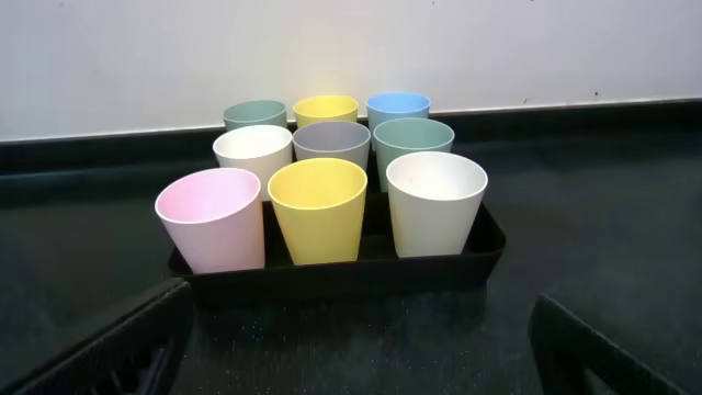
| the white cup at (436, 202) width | 6.5 centimeters |
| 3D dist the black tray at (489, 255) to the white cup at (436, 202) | 5.9 centimeters |
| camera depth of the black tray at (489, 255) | 25.6 centimeters |
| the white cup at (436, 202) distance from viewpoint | 24.1 centimeters |
